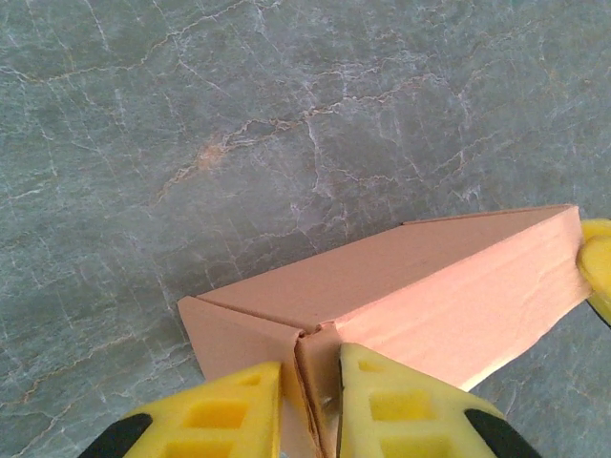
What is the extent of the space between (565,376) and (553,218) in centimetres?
30.4

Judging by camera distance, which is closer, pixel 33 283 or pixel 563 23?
pixel 33 283

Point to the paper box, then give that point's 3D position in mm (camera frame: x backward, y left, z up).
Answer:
(420, 286), at (-109, -35, -17)

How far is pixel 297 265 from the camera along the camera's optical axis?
0.611 feet

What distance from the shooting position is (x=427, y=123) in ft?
0.864

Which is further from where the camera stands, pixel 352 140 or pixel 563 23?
pixel 563 23

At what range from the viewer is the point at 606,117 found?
1.427 ft

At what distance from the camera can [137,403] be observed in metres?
0.159

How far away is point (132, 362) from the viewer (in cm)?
15.9

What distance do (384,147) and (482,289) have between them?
13.6 cm

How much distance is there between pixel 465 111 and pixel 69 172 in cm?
26.9

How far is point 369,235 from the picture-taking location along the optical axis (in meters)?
0.232

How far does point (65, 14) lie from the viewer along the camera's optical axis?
0.148m

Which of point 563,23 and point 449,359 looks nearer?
point 449,359

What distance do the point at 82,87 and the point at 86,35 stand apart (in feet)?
0.071

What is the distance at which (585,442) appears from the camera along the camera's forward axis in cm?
38.1

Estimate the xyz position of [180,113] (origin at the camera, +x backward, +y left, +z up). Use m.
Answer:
(-0.172, 0.055, 0.054)

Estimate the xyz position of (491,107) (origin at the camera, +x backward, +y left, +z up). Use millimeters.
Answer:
(-307, -157, 101)
